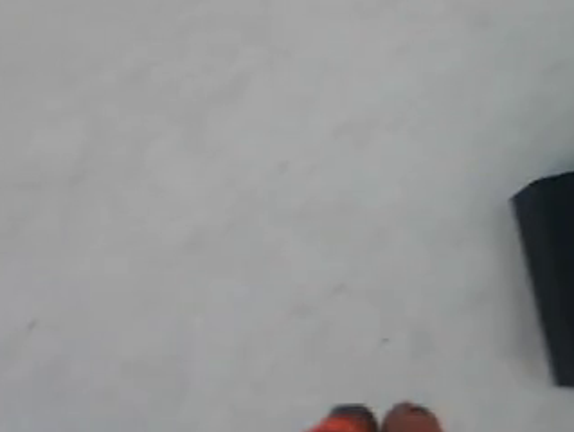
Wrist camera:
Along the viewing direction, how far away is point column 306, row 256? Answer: Approximately 23.1 cm.
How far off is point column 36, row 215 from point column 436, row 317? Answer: Approximately 10.5 cm.
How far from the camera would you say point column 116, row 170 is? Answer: Approximately 23.4 cm.
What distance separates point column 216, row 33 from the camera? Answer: Approximately 24.1 cm.
